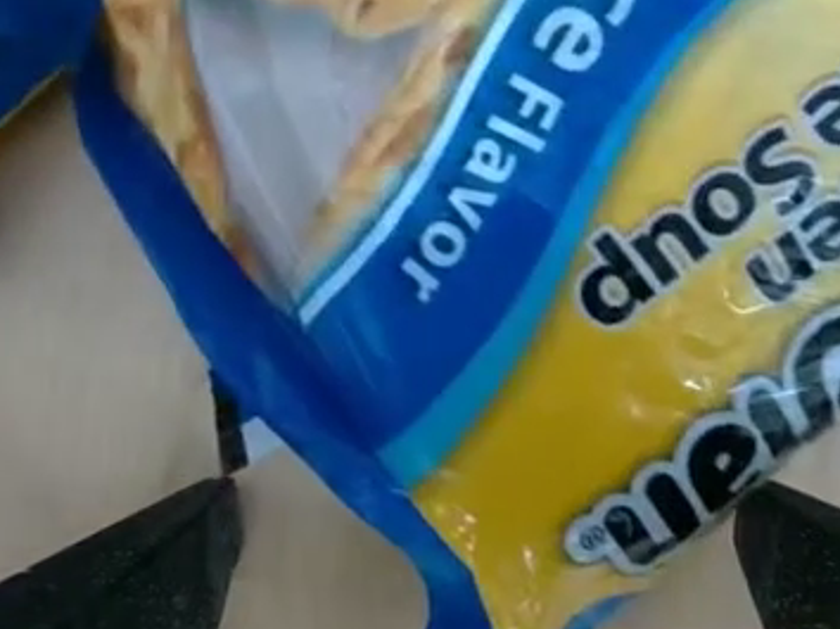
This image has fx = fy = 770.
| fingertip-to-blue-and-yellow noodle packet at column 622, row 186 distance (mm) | 51 |
